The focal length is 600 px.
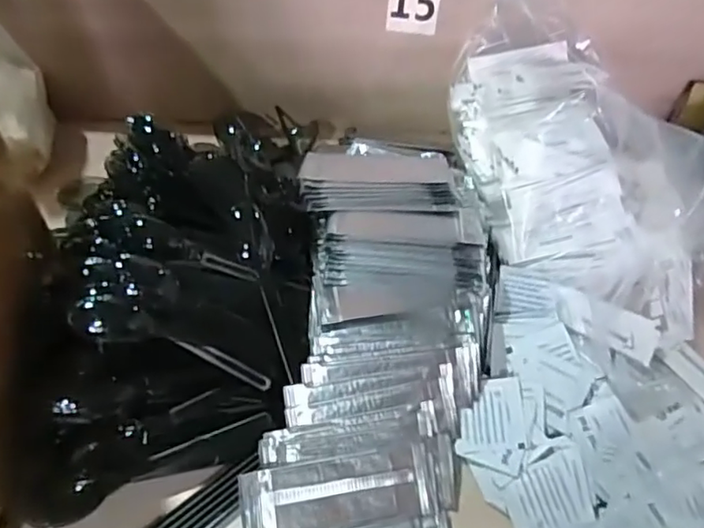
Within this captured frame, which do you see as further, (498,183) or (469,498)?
(498,183)

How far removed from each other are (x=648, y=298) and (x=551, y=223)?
0.11m

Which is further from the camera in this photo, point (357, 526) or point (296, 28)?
point (296, 28)

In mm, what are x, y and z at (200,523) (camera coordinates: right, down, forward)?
(-105, 180, 432)

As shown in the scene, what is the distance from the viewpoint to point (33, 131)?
0.61 meters

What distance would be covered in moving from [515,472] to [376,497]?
0.10 metres

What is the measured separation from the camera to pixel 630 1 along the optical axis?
2.065ft

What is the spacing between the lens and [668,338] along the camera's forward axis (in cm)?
50.0

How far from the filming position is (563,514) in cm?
41.7

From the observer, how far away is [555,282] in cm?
48.0

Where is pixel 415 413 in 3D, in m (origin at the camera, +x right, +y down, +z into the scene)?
(0.048, 0.110, 0.449)

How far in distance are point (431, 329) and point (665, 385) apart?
0.629 ft

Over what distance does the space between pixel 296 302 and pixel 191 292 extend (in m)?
0.08

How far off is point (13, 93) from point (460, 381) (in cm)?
50.9

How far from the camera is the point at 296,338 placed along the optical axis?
45.7 centimetres

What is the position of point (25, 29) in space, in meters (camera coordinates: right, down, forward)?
(-0.329, -0.237, 0.609)

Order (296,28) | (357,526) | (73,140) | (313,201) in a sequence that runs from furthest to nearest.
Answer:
(73,140) → (296,28) → (313,201) → (357,526)

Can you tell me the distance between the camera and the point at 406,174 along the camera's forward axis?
1.648 feet

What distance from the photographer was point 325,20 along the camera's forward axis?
1.989ft

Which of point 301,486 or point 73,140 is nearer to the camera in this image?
point 301,486

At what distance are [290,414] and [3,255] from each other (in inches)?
8.96

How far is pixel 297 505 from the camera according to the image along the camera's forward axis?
1.395 feet

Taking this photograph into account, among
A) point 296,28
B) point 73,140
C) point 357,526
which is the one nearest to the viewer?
point 357,526
